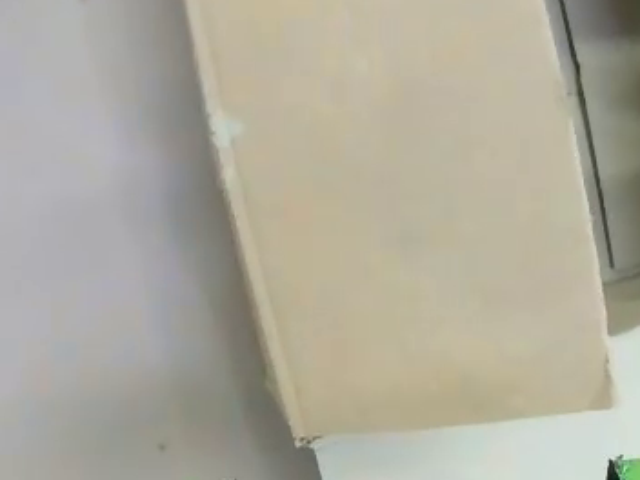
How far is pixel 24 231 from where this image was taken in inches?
12.85

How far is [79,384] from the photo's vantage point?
0.334 metres

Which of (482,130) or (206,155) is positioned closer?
(482,130)

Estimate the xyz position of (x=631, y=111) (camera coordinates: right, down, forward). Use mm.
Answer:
(203, -88, 397)

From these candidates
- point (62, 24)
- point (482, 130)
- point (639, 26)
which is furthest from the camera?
point (639, 26)

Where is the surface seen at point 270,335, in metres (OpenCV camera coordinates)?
(-0.019, 0.036, 0.251)

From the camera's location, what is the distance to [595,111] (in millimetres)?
391

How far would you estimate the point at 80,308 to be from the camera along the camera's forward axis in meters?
0.334

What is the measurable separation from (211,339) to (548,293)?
19.8cm

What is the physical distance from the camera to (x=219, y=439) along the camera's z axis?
35.1 centimetres

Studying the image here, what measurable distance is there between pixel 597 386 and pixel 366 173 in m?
0.107

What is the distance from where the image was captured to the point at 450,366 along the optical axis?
224 millimetres

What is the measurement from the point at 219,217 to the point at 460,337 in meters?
0.169

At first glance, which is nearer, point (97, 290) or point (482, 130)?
point (482, 130)

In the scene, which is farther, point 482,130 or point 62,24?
point 62,24

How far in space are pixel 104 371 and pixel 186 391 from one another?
4.6cm

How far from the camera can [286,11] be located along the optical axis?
22.6cm

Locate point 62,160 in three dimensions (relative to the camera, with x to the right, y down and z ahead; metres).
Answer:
(-0.136, -0.043, 0.329)

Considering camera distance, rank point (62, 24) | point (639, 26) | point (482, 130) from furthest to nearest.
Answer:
point (639, 26)
point (62, 24)
point (482, 130)

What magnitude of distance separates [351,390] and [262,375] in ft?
0.408

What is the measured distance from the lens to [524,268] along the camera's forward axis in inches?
8.26

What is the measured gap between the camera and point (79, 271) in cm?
33.3
